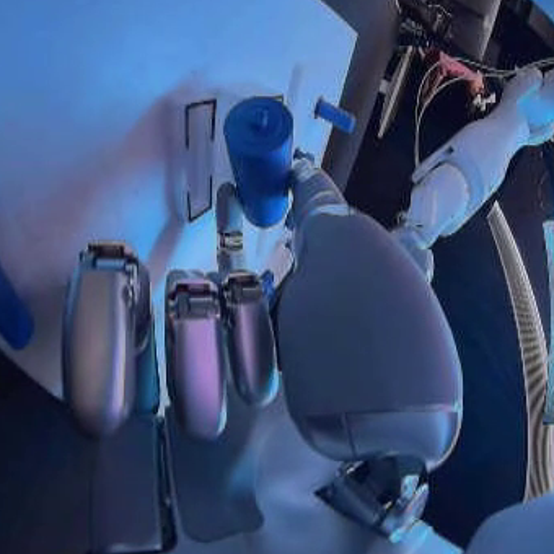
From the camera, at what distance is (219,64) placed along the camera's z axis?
9.2 centimetres

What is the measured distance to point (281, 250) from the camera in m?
0.349

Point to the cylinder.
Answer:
(259, 157)

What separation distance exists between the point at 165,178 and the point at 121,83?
0.047m

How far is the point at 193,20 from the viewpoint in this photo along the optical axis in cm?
6.6

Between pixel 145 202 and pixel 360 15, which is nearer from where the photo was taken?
pixel 145 202

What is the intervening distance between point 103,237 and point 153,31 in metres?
0.077

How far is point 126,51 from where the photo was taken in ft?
0.174

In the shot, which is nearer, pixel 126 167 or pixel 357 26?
pixel 126 167

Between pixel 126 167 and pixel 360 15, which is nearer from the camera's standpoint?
pixel 126 167

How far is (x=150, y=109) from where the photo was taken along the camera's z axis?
0.250 feet

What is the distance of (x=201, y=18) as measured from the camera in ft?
0.225

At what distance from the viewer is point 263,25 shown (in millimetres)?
97

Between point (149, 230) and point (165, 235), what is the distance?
0.042 feet

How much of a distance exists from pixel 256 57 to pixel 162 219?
0.327 feet

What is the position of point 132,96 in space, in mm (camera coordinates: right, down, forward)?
(-60, -58, 66)

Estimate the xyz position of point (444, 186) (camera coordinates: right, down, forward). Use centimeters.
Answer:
(27.2, -11.0, 28.1)

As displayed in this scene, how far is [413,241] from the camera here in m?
0.309
